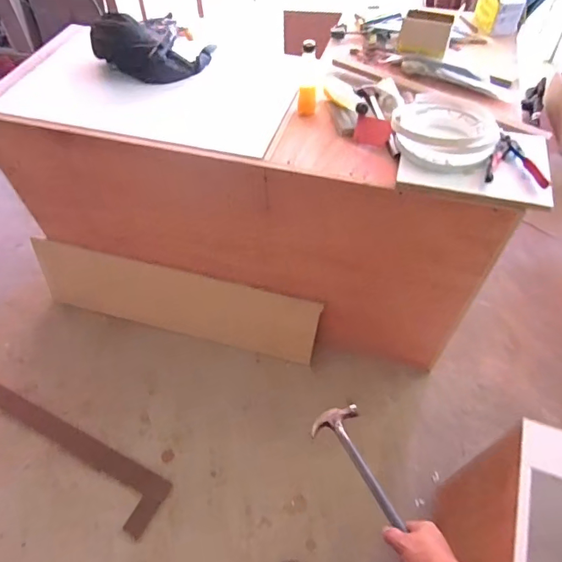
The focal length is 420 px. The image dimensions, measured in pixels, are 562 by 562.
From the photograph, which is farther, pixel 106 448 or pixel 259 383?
pixel 259 383

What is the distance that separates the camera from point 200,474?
4.237 ft

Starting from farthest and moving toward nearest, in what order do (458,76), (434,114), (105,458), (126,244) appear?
(126,244)
(105,458)
(458,76)
(434,114)

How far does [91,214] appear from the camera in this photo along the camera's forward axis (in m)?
1.406

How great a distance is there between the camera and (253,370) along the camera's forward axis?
5.053 ft

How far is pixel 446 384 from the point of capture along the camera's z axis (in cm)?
138.0

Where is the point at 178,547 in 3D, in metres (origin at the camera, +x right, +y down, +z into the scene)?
(-0.290, 0.760, 1.162)

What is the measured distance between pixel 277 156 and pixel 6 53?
1.954m

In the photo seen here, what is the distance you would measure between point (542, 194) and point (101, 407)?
141.9 cm

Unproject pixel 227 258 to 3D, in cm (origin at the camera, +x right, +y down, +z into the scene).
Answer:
(-17.8, -7.1, 145.4)

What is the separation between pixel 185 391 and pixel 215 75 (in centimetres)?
102.2

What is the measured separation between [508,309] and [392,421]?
2.149 feet

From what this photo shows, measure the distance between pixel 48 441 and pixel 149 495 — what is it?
38.3 cm

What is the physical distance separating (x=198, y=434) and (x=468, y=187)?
1088mm

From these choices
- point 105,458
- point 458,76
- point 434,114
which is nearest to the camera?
point 434,114

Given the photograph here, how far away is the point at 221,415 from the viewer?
4.721 ft

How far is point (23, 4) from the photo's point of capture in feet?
6.786

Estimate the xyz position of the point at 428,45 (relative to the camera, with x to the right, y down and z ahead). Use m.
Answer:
(0.403, -0.634, 1.193)

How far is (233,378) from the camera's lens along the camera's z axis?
153.3 centimetres

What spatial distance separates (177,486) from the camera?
4.153ft

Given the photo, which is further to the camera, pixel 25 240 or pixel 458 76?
pixel 25 240

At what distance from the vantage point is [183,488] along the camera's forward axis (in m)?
1.264

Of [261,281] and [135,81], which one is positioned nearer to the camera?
[135,81]
